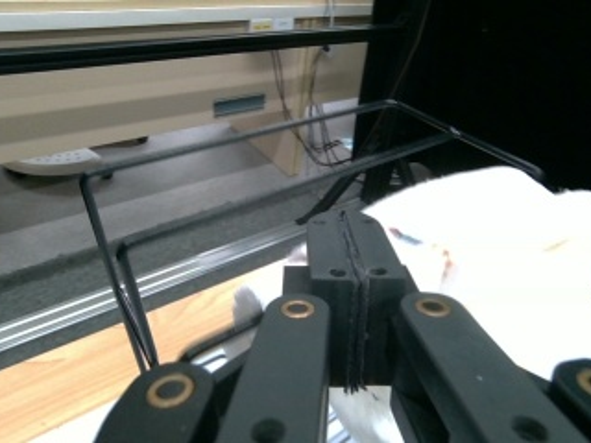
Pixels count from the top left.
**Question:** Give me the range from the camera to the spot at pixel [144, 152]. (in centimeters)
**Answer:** The distance from the camera to the spot at pixel [144, 152] is 185.7 cm.

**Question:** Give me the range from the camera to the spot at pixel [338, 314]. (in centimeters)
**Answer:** The distance from the camera to the spot at pixel [338, 314] is 8.2 cm.

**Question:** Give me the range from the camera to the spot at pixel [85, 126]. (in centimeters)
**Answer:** The distance from the camera to the spot at pixel [85, 126] is 122.7 cm.

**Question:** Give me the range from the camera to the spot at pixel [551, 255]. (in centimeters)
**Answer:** The distance from the camera to the spot at pixel [551, 255] is 12.8 cm.

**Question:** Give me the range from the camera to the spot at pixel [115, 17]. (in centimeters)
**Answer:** The distance from the camera to the spot at pixel [115, 17] is 106.7 cm.

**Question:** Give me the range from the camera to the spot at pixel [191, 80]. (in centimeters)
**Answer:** The distance from the camera to the spot at pixel [191, 80] is 132.9 cm.

